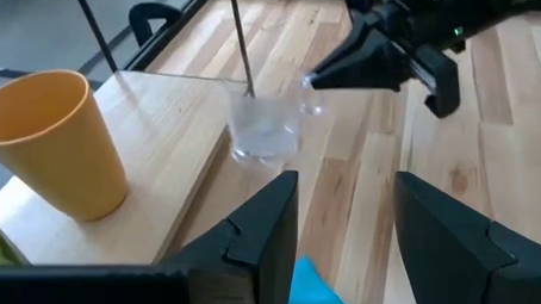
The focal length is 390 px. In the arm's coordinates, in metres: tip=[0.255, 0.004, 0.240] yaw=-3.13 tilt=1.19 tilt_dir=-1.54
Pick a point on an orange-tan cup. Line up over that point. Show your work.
Orange-tan cup: at (60, 150)
Going straight down, the gripper lands: below the picture
Gap right in the picture: about -0.209 m
Gap up in the picture: about 0.130 m
Picture right, in the arm's axes = (cos(yaw), sin(yaw)) = (cos(-3.13), sin(-3.13)) = (-1.000, -0.012)
Picture up, in the arm's axes = (-sin(yaw), cos(yaw)) = (0.012, -1.000)
Move = gap right * picture right + gap up * picture up = -0.209 * (-1.000, -0.012) + 0.130 * (0.012, -1.000) = (0.211, -0.127) m
Goal = tip + move = (0.255, 0.004) + (0.211, -0.127) = (0.466, -0.123) m
Length of the move = sqrt(0.211^2 + (-0.127)^2) = 0.246 m
Lined up before moving (within 0.02 m)? 0.246 >= 0.02, so no
